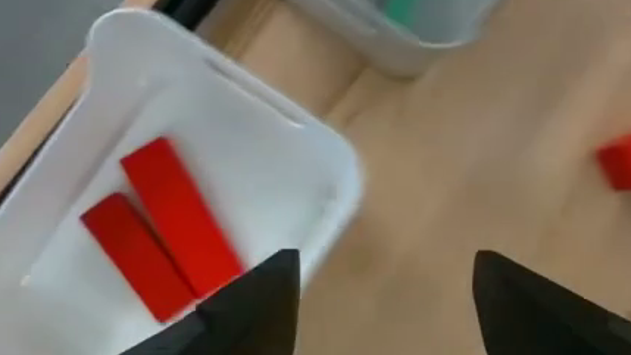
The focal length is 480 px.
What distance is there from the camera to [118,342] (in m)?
0.277

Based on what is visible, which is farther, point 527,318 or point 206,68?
point 206,68

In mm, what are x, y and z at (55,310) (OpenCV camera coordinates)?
(-147, 75, 279)

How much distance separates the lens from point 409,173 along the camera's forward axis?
283 mm

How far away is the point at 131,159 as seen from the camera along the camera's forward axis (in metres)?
0.271

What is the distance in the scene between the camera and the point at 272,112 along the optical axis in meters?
0.257

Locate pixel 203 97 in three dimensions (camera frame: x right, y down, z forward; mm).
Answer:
(-64, -46, 284)

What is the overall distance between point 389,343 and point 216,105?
6.78 inches

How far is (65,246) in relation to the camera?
28.1cm

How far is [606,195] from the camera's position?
0.921 feet

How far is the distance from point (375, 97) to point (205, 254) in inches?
5.33

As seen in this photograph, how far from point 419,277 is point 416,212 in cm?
3.8

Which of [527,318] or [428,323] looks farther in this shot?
[428,323]

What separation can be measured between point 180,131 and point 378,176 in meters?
0.120

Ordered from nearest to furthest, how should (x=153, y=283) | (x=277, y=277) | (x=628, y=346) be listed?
(x=628, y=346) → (x=277, y=277) → (x=153, y=283)

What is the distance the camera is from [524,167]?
11.12 inches

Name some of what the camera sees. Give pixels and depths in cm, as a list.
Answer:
- white bin (218, 202): 28.5 cm

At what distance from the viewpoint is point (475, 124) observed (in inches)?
11.23
